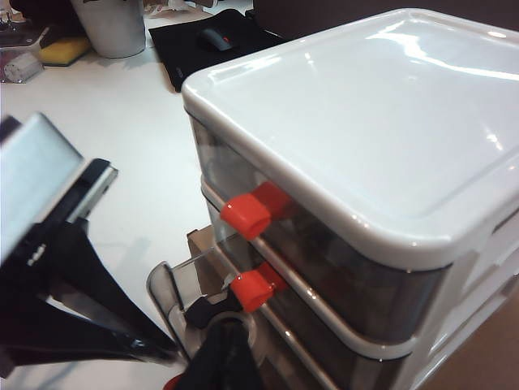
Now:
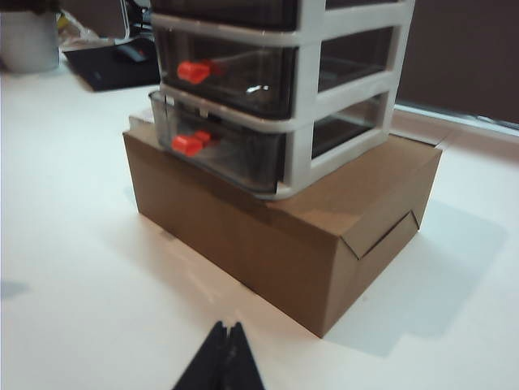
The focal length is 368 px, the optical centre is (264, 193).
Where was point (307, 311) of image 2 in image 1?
out of view
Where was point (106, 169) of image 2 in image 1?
[177, 220]
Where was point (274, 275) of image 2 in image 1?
out of view
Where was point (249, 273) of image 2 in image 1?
out of view
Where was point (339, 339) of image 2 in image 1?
out of view
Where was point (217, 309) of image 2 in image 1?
out of view
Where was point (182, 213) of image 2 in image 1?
hidden
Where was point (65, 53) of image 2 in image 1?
[150, 31]
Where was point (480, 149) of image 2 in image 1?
out of view
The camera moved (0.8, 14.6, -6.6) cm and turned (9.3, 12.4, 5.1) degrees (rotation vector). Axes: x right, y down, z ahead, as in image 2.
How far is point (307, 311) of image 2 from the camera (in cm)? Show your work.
Match in image 1: out of view, so can't triangulate
Estimated depth: about 25.8 cm
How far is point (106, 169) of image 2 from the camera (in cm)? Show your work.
Match in image 1: (177, 220)
Lens distortion: small
Corrected for the turn = (177, 220) rotated by (-9.3, -12.4, -5.1) degrees = (89, 299)
Disparity in y = 299 - 169 = 130 px
Pixels from centre = 299 - 193 = 106 px
Depth = (focal length * move down - pixels from centre * move ahead) / disparity = (368 * 14.6 - 106 * (-6.6)) / 130 = (5372.8 - (-699.6)) / 130 = 6072.4 / 130 = 46.7 cm
